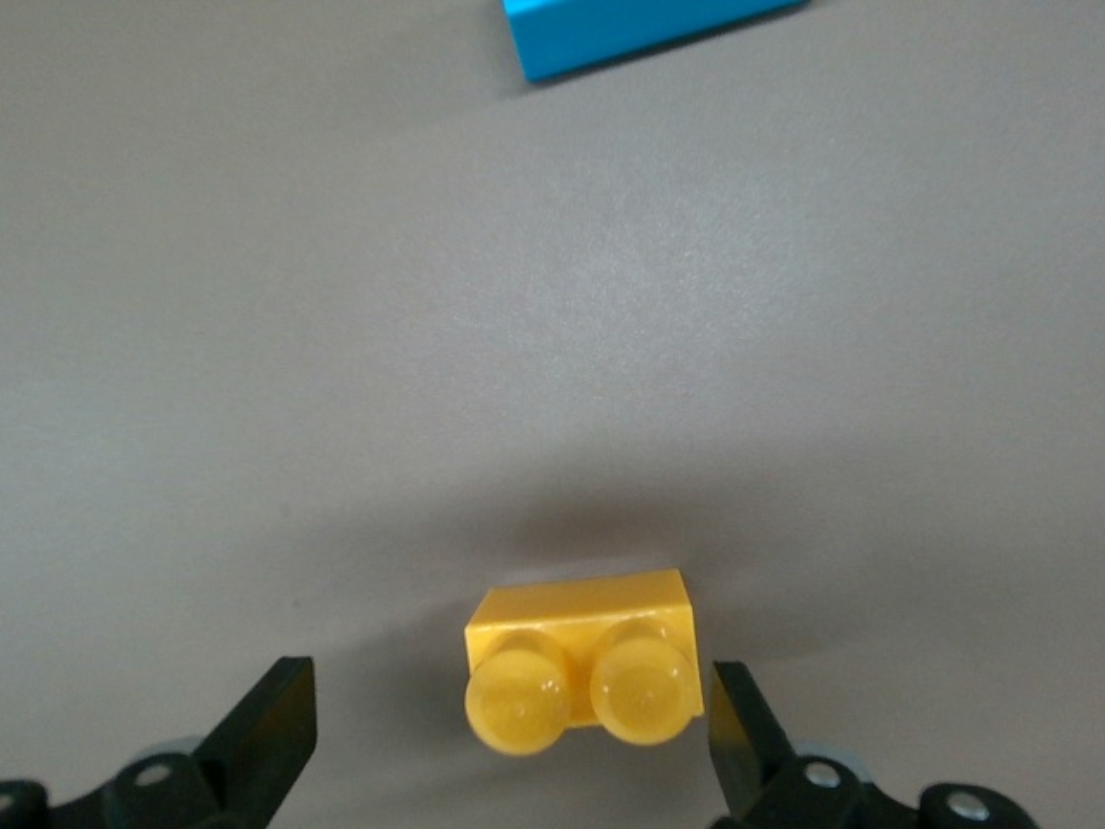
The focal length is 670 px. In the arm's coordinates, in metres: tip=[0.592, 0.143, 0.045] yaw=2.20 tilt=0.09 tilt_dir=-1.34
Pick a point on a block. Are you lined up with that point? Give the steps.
Block: at (582, 669)
Spot straight below the gripper: (516, 673)
Offset right in the image ≈ 0.016 m
Offset up in the image ≈ -0.004 m
Image right, in the arm's axes = (cos(yaw), sin(yaw)) = (cos(2.20), sin(2.20)) = (-0.589, 0.808)
Image up, in the arm's axes = (-sin(yaw), cos(yaw)) = (-0.808, -0.589)
Move = offset right * image right + offset up * image up = 0.016 * (-0.589, 0.808) + (-0.004) * (-0.808, -0.589) = (-0.006, 0.015) m
Target = tip + move = (0.592, 0.143) + (-0.006, 0.015) = (0.586, 0.158) m
Length of the move = sqrt((-0.006)^2 + 0.015^2) = 0.016 m
Lined up (within 0.02 m)? 0.016 < 0.02, so yes
